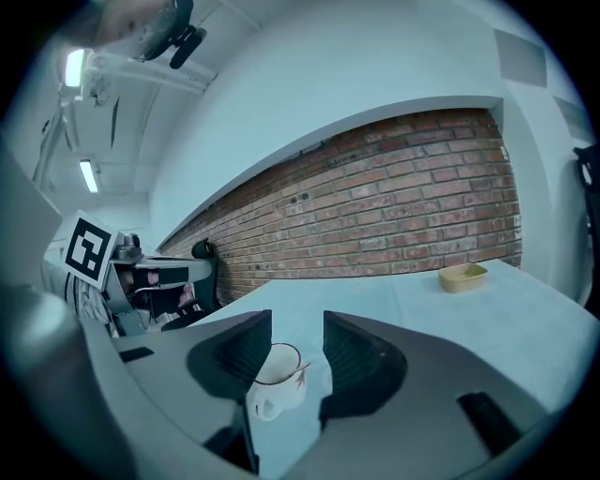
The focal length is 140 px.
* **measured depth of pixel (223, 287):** 1246 mm
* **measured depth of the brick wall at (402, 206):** 494 mm
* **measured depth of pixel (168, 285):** 131 mm
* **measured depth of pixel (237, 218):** 988 mm
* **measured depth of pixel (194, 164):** 1021 mm
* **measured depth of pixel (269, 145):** 609 mm
